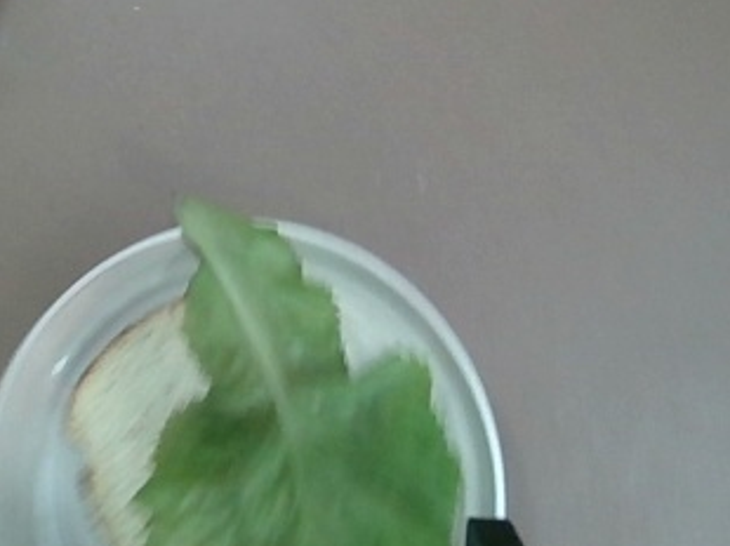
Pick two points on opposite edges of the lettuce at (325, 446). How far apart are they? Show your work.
Actual size ≈ 9.7 cm
Endpoints: (160, 441), (450, 451)
Size in pixels = √((450 - 160)² + (451 - 441)²) = 290 px
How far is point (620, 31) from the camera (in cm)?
36.4
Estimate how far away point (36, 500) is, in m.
0.356
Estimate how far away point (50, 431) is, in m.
0.364
